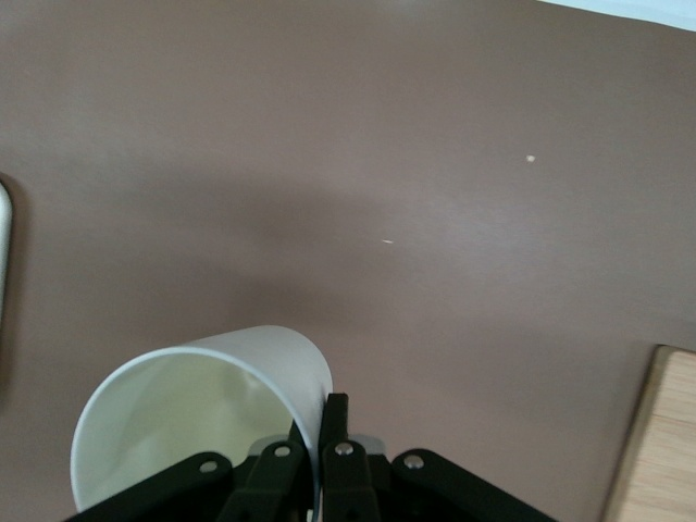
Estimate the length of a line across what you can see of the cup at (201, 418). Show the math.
Physical size ≈ 7.1 cm
Edges: (80, 417), (320, 419)
Size in pixels = √((320 - 80)² + (419 - 417)²) = 240 px
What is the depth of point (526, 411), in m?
0.343
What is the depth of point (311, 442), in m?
0.126
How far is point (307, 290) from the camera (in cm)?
34.2
